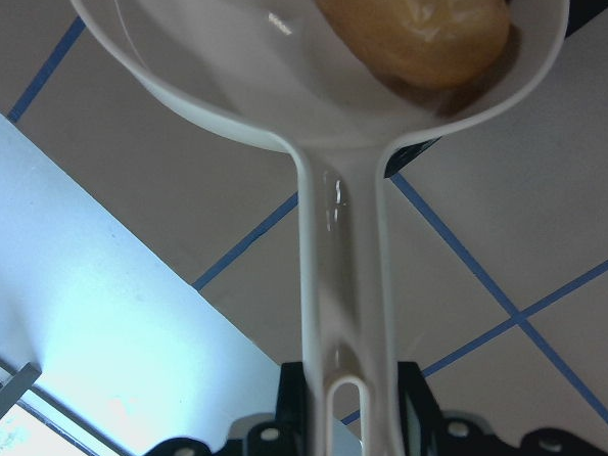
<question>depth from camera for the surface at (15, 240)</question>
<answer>147.4 centimeters.</answer>
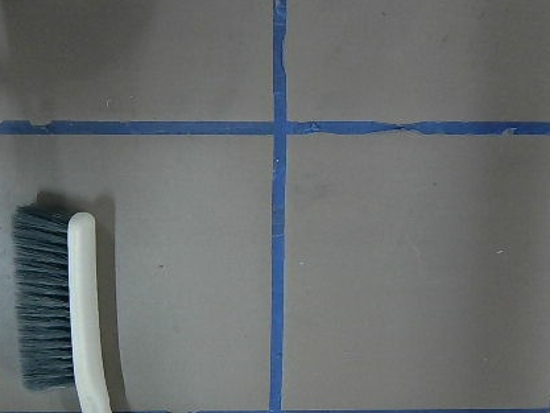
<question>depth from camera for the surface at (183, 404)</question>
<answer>50.4 centimeters.</answer>
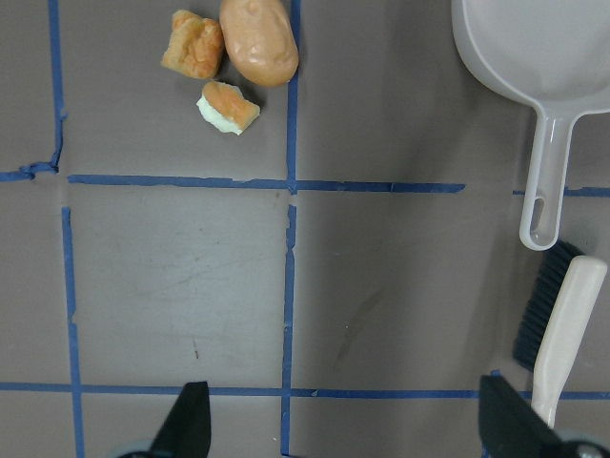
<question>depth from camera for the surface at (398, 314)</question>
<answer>49.7 centimeters.</answer>
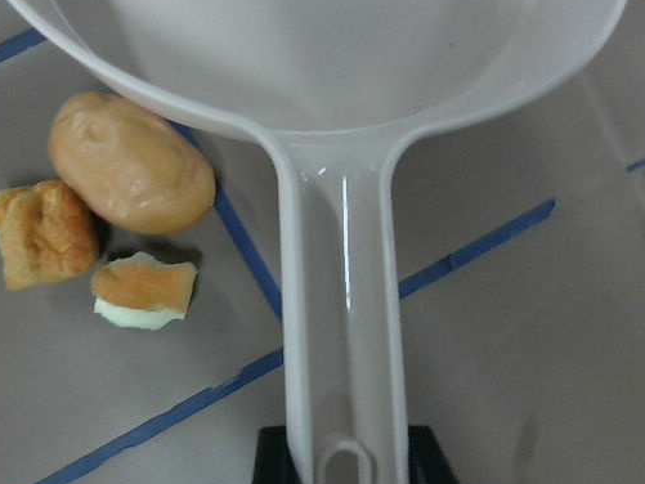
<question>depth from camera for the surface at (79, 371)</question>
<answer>35.3 centimeters.</answer>
